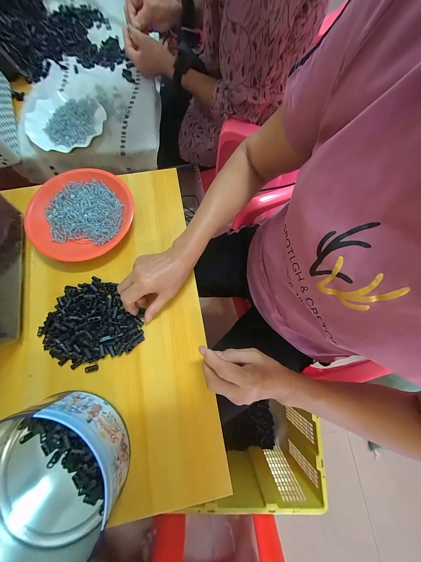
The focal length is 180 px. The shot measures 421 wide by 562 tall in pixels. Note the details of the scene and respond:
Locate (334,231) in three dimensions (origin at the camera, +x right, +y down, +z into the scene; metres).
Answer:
(0.126, -0.050, 0.187)

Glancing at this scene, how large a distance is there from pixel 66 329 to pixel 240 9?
0.597m

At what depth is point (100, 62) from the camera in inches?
20.64

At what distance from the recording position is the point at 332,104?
7.07 inches

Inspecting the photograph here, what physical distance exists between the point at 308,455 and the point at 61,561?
63.2 centimetres

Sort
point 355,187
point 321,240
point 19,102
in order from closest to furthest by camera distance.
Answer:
point 355,187
point 321,240
point 19,102

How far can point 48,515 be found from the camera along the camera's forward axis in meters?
0.260

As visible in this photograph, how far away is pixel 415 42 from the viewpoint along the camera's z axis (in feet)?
0.419

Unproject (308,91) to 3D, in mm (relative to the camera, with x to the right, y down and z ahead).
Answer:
(108, -207, 201)

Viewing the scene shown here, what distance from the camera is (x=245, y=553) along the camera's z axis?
65.2 centimetres

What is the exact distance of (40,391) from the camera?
29.9 cm

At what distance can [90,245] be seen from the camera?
1.173 feet

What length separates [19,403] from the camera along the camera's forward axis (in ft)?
0.962

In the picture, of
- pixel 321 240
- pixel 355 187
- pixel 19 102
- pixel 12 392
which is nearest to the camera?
pixel 355 187

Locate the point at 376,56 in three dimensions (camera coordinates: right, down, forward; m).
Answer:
(0.128, -0.173, 0.142)

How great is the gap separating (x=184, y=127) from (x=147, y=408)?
741 millimetres

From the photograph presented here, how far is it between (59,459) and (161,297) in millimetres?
275

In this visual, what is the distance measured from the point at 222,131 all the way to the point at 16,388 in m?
0.688

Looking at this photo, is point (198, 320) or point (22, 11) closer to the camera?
point (198, 320)

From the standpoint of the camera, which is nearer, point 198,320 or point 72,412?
point 72,412

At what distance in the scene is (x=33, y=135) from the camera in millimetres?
445

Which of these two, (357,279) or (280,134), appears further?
(280,134)

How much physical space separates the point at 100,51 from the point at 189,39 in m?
0.259
